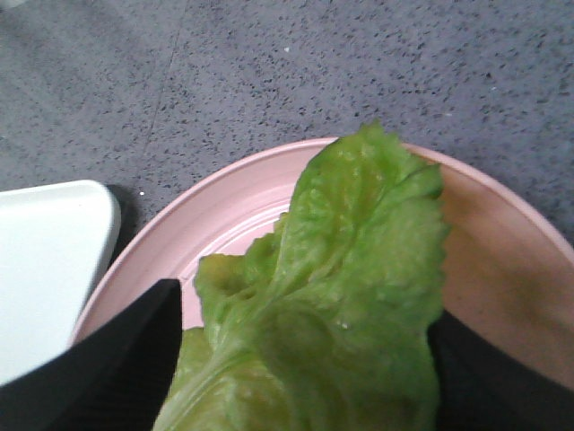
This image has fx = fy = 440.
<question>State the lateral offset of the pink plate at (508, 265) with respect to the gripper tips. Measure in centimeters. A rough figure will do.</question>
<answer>right: 7</answer>
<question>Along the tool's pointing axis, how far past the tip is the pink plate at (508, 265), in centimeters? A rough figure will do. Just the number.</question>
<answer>3</answer>
